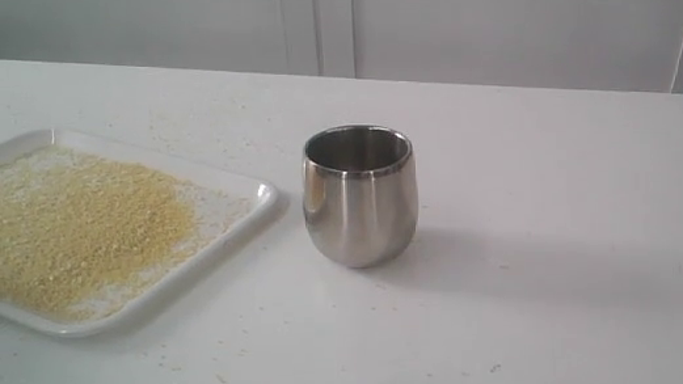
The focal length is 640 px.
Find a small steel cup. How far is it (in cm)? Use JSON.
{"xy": [380, 190], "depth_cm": 42.4}
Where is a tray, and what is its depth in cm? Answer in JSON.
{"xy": [231, 203], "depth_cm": 53.1}
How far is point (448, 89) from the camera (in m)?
0.762
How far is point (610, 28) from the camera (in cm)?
105.6
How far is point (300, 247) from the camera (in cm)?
48.8
